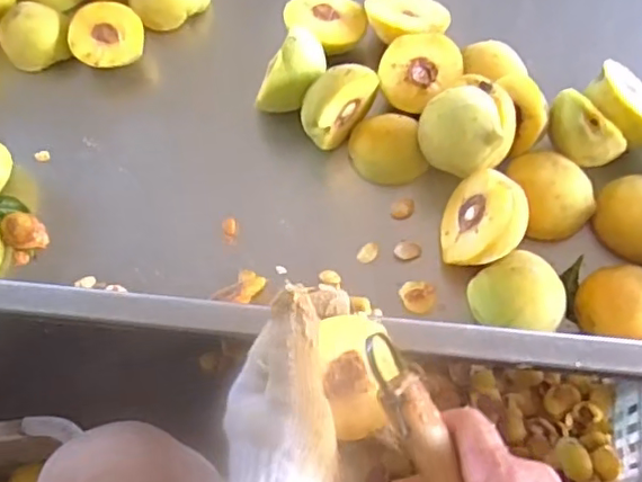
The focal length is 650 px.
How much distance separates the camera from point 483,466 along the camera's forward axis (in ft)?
0.96

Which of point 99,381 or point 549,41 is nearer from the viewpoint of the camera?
point 549,41

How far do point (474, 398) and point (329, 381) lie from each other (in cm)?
38.2

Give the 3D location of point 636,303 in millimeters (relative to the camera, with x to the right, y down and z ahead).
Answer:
(205, 40, 421)

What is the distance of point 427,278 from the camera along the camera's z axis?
467 mm

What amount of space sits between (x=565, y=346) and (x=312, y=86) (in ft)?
0.84

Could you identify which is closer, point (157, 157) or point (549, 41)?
point (157, 157)

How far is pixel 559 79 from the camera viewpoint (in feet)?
1.77

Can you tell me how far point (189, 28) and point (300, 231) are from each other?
233 mm

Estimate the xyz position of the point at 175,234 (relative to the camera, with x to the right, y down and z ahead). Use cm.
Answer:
(-10.9, -0.5, 48.5)

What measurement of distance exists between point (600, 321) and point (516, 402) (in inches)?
10.40

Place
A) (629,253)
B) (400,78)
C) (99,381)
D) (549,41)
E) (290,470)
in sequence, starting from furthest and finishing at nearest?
(99,381), (549,41), (400,78), (629,253), (290,470)

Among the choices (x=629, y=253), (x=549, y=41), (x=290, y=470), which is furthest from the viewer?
(x=549, y=41)

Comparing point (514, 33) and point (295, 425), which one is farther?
point (514, 33)

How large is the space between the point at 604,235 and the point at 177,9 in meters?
0.39

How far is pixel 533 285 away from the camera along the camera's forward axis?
0.43 meters

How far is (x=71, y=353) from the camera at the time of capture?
0.89 metres

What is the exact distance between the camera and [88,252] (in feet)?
1.61

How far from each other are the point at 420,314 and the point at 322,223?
0.10 m

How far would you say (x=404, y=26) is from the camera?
0.51 metres

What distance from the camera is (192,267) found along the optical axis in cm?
47.4

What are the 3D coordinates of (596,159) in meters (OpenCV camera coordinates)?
(0.197, -0.058, 0.465)

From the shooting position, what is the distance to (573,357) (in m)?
0.39
